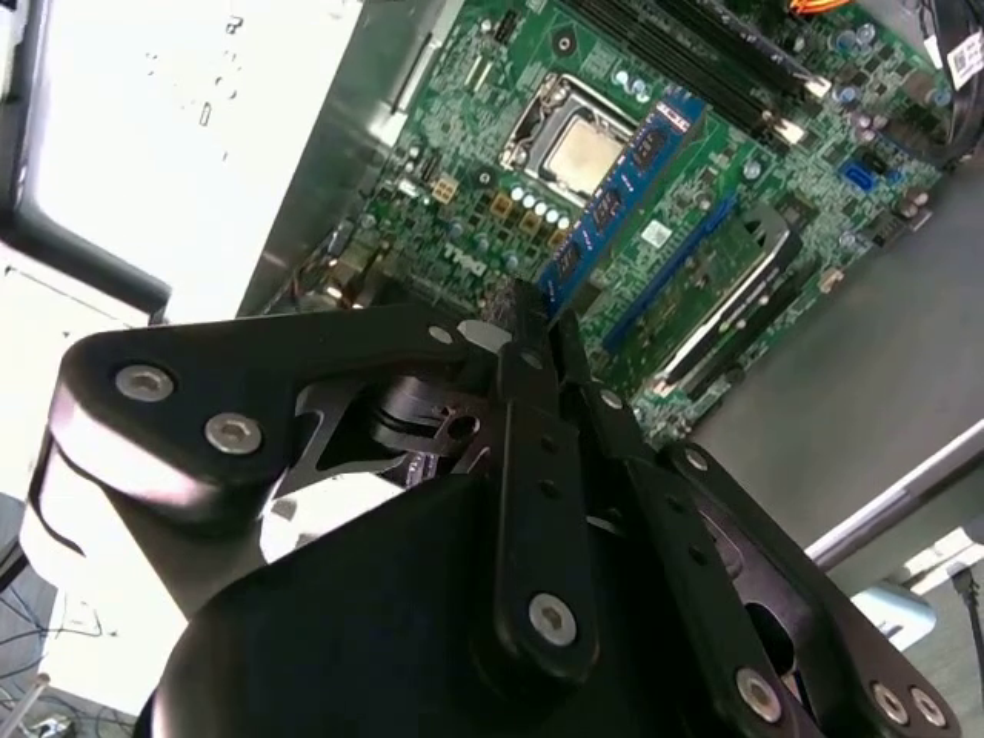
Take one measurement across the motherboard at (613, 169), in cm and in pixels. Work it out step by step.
True size ≈ 25.2 cm
Opposite edges: (412, 92), (854, 262)
Size in the image = √((854 − 412)² + (262 − 92)²) = 474 px
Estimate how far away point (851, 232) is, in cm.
32.0
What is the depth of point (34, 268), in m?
0.202
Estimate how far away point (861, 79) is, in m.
0.282
